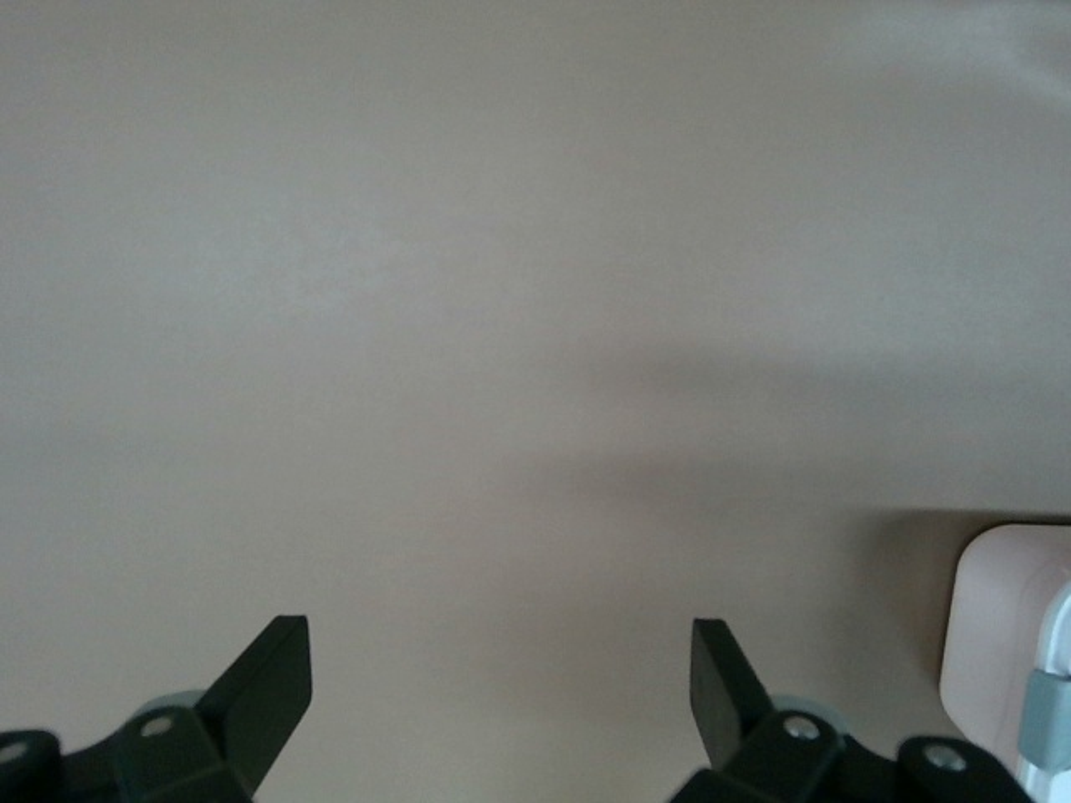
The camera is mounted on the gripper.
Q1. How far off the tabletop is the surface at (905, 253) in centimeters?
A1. 0.0 centimetres

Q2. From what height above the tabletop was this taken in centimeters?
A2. 54.8 centimetres

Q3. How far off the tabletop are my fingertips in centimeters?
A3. 39.4 centimetres

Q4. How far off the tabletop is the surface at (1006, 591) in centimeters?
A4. 8.7 centimetres

